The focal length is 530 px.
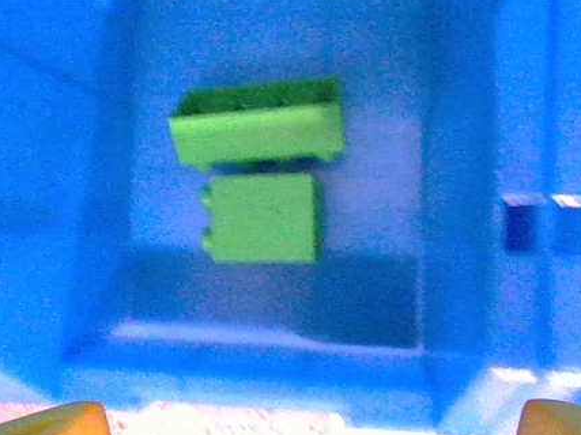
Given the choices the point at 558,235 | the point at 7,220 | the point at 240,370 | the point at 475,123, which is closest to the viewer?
the point at 558,235

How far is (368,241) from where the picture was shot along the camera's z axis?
0.722 ft

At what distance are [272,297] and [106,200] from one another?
0.078m

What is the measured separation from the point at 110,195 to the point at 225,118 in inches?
2.36

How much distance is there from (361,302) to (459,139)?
88 mm

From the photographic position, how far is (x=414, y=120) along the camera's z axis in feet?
0.718

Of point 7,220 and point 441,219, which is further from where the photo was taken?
point 441,219

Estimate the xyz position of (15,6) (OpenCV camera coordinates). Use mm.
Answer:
(-81, -62, 159)

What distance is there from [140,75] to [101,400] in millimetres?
135

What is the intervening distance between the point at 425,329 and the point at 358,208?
56 millimetres

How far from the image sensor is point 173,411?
0.771 feet

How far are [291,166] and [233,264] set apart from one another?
48 mm

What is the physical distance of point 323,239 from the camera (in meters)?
0.222

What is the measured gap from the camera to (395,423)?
168mm

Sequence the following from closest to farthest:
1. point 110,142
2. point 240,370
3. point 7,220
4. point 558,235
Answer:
point 558,235, point 7,220, point 240,370, point 110,142

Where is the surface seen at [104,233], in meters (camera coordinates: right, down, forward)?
(-0.073, 0.006, 0.210)

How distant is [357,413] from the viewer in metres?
0.170

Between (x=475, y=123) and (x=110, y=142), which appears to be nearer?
(x=475, y=123)

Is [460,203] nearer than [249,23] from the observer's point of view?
Yes

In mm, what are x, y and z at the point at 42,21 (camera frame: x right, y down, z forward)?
(-78, -62, 171)

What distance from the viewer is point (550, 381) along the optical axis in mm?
108

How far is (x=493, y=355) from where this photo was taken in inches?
4.34

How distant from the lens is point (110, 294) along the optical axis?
0.713 feet
